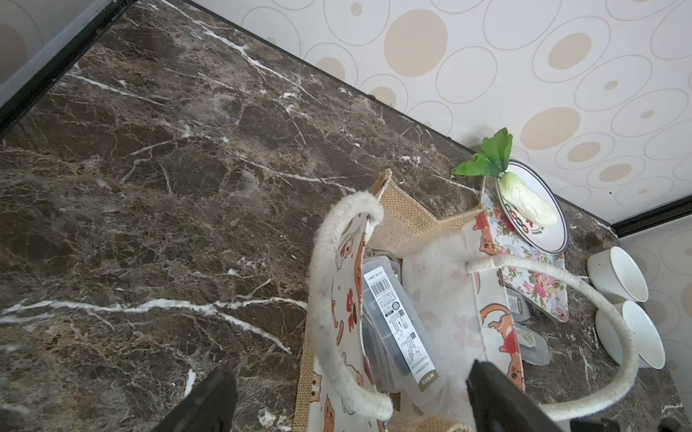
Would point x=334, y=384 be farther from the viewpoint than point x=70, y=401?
nope
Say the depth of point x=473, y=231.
28.9 centimeters
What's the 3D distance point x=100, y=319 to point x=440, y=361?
31.4 centimeters
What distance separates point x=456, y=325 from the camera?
28.3 centimeters
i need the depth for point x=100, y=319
24.7 centimeters
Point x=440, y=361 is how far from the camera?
28.8 centimeters
